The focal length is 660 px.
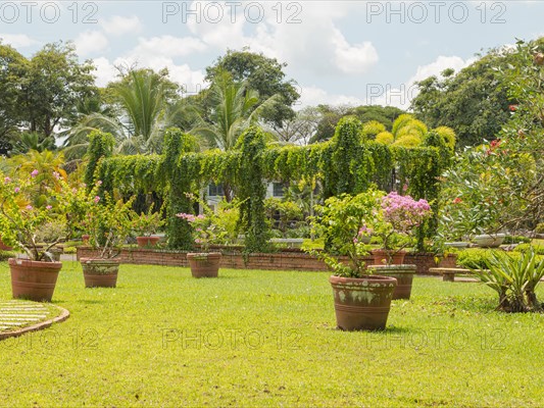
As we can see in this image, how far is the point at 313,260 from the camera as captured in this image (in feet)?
63.1

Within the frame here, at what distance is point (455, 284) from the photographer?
15714 mm

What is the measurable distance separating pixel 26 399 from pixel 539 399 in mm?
3803

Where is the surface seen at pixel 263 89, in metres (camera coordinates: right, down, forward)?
(-0.59, -8.32, 48.00)

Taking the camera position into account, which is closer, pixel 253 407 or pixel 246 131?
pixel 253 407

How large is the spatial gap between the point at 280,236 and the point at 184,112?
429 inches

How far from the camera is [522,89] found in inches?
366

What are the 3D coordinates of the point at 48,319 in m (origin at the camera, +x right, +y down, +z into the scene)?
(-2.78, 1.44, 8.19)

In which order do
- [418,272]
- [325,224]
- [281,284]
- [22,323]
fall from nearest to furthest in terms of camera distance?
[22,323] → [325,224] → [281,284] → [418,272]

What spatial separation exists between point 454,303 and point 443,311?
3.80 ft

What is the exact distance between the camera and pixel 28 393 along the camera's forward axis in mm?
4966

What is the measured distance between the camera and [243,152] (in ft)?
68.3

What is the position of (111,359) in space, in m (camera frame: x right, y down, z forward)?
(-1.48, 1.44, 6.09)

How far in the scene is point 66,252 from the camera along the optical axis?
95.9ft

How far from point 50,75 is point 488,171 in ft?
133

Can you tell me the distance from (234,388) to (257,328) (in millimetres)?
2834

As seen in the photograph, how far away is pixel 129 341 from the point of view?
23.1 feet

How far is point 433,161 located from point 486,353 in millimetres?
13755

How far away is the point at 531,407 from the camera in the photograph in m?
4.77

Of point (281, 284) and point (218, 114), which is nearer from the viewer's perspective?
point (281, 284)

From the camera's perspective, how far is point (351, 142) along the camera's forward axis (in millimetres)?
18832

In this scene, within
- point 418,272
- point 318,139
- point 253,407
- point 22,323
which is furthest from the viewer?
point 318,139

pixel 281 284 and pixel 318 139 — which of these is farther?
pixel 318 139
